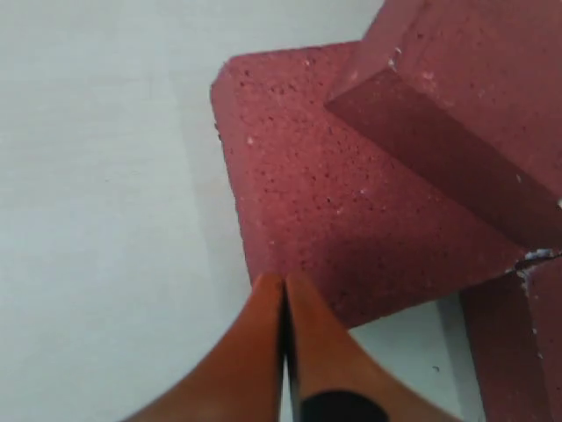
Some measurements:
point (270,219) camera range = 17.1 cm
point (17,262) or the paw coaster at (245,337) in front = can't see any paw coaster
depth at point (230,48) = 22.2 cm
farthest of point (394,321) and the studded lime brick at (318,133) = not in view
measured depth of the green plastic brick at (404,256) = no green plastic brick in this image
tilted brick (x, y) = (474,115)
